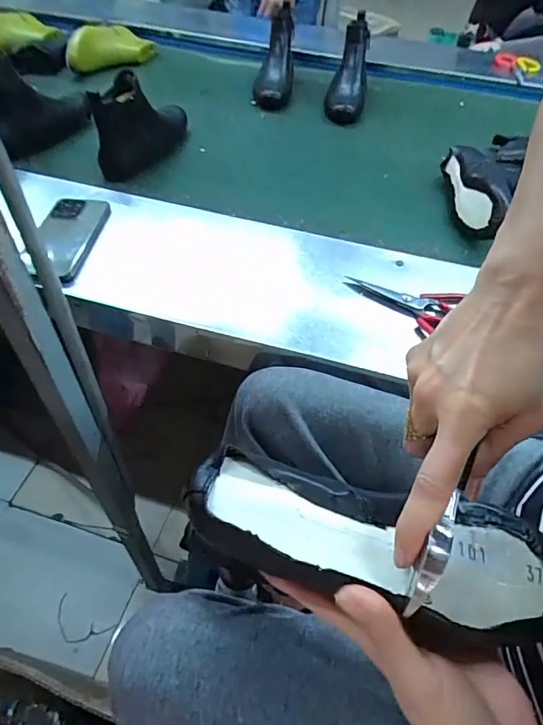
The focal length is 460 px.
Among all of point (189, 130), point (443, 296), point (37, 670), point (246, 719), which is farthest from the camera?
point (189, 130)

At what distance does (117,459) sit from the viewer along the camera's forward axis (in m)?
0.64

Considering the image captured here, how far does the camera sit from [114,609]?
103.8 cm

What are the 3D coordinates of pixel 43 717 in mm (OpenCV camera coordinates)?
(-369, 575, 743)

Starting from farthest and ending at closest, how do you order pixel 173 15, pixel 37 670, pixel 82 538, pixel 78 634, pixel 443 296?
pixel 173 15 → pixel 82 538 → pixel 78 634 → pixel 37 670 → pixel 443 296

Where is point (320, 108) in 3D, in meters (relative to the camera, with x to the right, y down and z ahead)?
(0.106, -0.556, 1.006)

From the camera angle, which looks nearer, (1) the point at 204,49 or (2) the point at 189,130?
(2) the point at 189,130

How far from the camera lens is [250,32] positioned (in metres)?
1.25

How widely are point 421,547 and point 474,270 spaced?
1.594 ft

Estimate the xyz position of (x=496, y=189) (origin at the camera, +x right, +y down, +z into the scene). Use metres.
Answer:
(0.334, -0.256, 0.680)

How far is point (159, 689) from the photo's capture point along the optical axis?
326 mm

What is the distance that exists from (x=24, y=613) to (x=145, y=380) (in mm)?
624

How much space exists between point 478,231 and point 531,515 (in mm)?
477

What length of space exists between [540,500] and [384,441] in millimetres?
143

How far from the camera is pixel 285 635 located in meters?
0.36

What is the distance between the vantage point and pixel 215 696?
1.061 feet

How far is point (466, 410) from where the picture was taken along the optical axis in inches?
9.26

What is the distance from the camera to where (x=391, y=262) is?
25.19 inches

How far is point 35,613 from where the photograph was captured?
3.404 feet

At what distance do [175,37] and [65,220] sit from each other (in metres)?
0.90

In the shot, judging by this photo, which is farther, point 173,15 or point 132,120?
point 173,15

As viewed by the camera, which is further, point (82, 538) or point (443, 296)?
point (82, 538)
